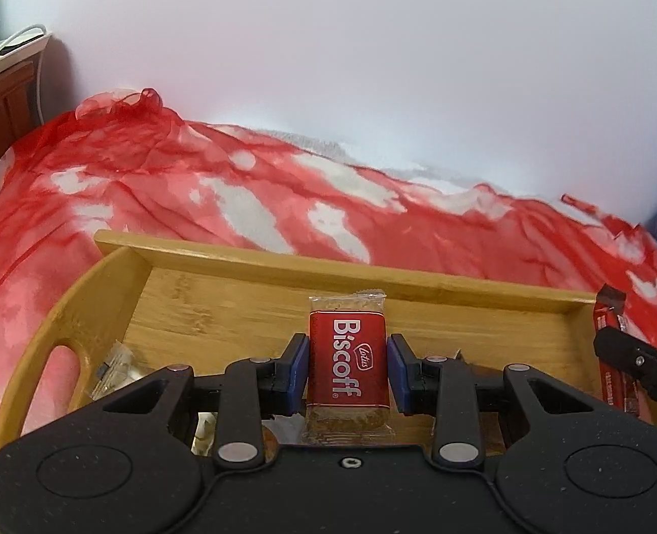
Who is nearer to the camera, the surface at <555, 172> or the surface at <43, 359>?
The surface at <43, 359>
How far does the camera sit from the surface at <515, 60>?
Approx. 34.8cm
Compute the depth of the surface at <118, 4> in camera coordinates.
Approx. 33.3cm
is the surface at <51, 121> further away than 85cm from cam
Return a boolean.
False
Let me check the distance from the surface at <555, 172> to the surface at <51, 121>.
Approx. 68.2cm
